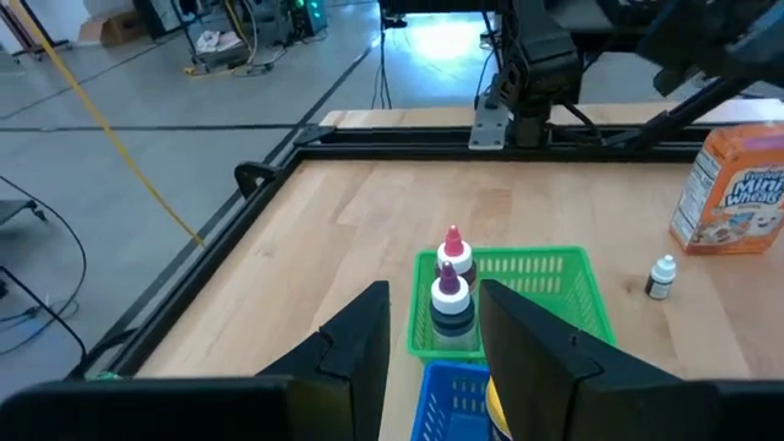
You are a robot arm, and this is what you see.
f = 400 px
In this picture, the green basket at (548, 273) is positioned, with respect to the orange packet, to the left.
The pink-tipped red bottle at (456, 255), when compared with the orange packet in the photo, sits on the left.
